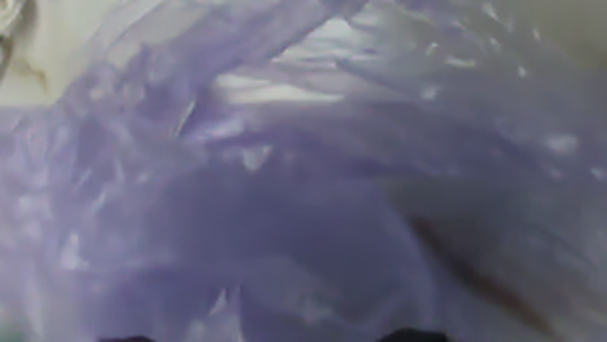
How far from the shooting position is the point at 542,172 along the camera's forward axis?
32.3cm

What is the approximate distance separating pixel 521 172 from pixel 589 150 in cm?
2.3

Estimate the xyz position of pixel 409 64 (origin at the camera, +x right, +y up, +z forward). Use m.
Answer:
(0.036, 0.036, 0.320)

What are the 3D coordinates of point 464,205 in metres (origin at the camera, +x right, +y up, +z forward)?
(0.055, -0.012, 0.327)

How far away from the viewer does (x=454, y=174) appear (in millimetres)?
320

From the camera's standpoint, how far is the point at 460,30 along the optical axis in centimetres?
33.6

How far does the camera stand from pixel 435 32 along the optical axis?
13.08 inches

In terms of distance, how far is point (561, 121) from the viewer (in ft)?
1.056

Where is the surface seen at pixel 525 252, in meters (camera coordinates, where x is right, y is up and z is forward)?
(0.075, -0.027, 0.328)

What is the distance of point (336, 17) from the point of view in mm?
329

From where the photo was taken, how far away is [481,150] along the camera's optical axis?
1.063 feet

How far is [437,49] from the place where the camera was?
1.075ft

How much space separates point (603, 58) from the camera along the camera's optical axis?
32.1 cm
